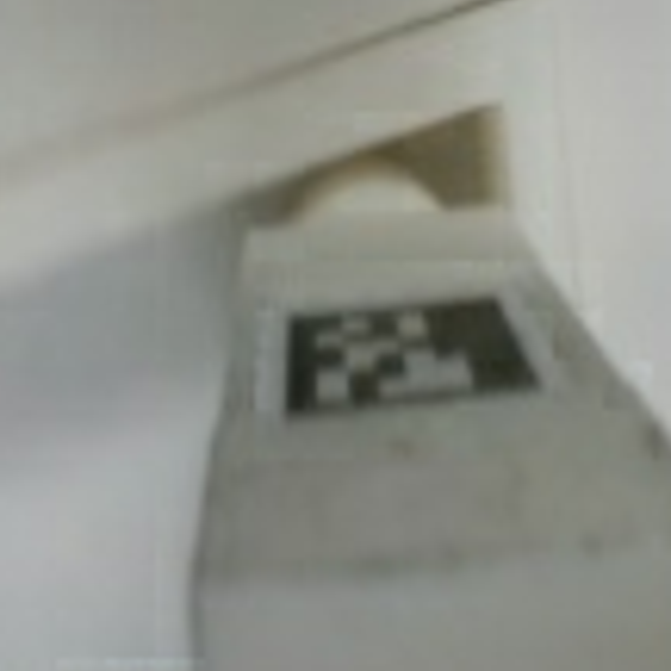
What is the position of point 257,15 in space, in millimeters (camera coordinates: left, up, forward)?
(9, 21, 116)

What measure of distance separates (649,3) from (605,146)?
1.1 centimetres

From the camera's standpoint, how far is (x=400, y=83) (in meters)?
0.12

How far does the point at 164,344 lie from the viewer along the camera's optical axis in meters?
0.15

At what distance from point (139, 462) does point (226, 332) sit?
0.02 meters

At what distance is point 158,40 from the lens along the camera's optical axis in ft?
0.38

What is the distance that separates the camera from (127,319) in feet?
0.48

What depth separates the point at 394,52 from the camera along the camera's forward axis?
0.382 feet

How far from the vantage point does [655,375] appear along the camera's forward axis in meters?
0.12

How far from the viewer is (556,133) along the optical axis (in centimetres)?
11.8

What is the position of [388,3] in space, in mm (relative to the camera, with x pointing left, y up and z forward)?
(-6, 22, 116)

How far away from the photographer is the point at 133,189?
117mm

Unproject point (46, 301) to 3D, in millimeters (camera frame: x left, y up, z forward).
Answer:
(42, 3, 145)

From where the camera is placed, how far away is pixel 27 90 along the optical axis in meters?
0.12
